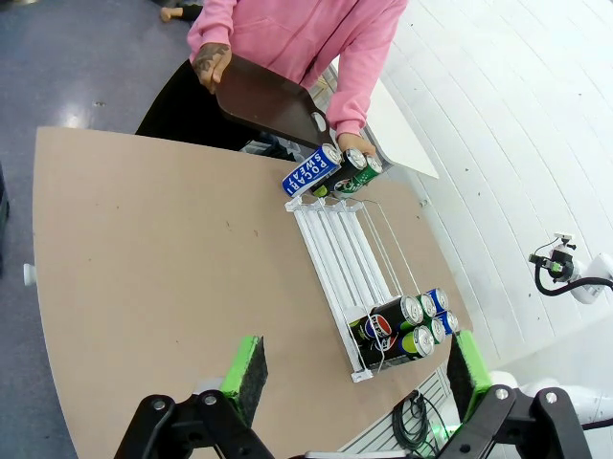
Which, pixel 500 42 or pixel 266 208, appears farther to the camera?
pixel 500 42

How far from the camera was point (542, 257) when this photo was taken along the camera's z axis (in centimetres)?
86.7

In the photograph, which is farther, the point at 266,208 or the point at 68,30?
the point at 68,30

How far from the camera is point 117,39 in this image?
1.831 metres

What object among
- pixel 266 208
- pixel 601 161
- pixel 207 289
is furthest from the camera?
pixel 601 161

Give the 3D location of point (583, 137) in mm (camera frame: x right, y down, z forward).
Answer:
(1485, -591, 1408)

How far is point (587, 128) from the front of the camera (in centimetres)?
138.9

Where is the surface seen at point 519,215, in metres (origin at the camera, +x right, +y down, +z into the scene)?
(1.159, -0.167, 1.687)

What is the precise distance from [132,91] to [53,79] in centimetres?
51.9

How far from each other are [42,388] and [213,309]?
997mm

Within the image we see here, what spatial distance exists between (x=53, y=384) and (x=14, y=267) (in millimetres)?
474

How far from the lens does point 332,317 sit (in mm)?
654

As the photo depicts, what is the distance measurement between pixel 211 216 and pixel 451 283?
882mm

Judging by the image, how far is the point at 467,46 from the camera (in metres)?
1.863

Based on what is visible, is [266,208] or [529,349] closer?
[266,208]

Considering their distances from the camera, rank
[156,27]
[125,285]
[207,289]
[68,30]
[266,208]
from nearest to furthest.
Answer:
[125,285] < [207,289] < [266,208] < [68,30] < [156,27]

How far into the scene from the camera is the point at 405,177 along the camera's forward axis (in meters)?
2.212

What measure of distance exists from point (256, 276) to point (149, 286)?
0.615ft

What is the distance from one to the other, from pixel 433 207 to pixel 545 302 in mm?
907

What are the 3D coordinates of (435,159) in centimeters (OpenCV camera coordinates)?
(78.9, -55.1, 206.5)

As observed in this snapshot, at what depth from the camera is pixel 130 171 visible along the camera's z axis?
49.2cm

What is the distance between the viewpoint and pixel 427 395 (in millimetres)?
1001

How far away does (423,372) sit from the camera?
0.784 meters
